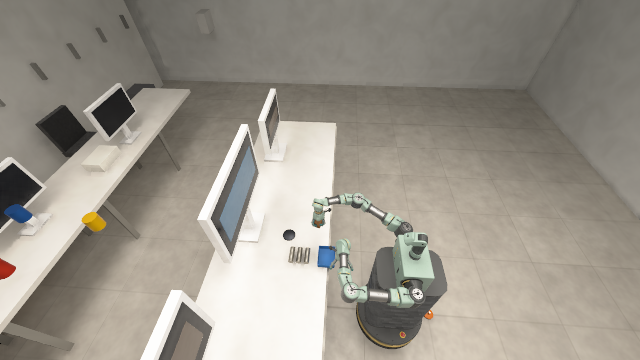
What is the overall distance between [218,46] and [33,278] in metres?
4.499

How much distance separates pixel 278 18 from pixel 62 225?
13.901 feet

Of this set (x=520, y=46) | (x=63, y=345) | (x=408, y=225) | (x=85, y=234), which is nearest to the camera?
(x=408, y=225)

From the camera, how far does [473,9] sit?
4317mm

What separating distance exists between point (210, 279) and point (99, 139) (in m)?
2.415

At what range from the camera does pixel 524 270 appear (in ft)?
9.055

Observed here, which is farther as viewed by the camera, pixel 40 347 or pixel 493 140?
pixel 493 140

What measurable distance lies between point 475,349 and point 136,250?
3.514 metres

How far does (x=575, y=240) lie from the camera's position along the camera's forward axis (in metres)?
2.987

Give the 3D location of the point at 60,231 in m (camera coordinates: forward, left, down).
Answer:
(2.256, 2.198, 0.436)

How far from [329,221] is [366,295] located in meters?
0.914

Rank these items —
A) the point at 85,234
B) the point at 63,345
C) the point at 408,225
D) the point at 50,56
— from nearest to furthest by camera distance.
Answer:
the point at 408,225
the point at 63,345
the point at 85,234
the point at 50,56

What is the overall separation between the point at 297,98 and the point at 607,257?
15.762 ft

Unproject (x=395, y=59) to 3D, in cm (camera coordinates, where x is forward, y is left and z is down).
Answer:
(499.0, -141.5, -225.8)

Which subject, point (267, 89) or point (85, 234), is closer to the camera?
point (85, 234)

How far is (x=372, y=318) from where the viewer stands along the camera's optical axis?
2.098 metres

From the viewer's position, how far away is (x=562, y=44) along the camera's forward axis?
172.87 inches

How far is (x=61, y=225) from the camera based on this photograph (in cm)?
229.7

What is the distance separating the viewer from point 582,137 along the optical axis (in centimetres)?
395.0

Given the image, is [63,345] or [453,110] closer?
[63,345]

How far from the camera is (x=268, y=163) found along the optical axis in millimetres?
2791

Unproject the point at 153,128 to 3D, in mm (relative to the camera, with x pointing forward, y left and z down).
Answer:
(3230, 2020, -625)

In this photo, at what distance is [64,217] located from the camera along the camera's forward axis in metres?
2.353
